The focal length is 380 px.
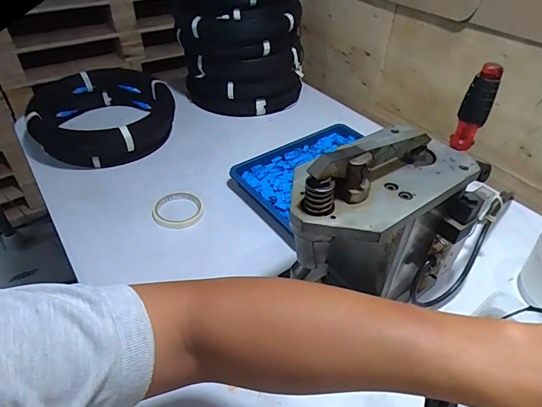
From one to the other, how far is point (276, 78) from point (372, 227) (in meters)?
0.661

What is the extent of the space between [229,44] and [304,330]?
0.708 meters

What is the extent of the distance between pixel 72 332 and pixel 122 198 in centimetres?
51.1

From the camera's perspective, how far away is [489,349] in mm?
227

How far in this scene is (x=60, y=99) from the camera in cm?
119.9

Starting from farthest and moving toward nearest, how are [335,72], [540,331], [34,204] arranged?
[34,204] → [335,72] → [540,331]

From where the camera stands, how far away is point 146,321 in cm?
26.7

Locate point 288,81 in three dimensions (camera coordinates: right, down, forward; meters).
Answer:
(0.045, -0.312, 0.968)

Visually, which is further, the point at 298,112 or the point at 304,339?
the point at 298,112

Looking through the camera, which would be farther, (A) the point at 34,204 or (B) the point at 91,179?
(A) the point at 34,204

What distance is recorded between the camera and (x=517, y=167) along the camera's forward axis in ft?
2.692

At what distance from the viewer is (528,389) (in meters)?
0.209

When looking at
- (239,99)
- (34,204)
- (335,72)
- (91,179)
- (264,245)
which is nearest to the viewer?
(264,245)

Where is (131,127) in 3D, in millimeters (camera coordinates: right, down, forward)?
(-276, -150, 752)

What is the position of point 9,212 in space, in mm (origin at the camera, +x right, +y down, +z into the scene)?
(-1011, 37, 1472)

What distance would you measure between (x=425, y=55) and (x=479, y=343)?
83.0cm

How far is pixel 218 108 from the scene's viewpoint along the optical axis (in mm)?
956

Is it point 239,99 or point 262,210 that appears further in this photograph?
point 239,99

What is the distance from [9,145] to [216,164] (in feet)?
3.427

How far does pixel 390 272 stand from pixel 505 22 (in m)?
0.585

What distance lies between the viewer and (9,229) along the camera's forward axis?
4.933 ft

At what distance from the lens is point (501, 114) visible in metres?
0.802

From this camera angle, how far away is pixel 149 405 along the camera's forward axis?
438 mm
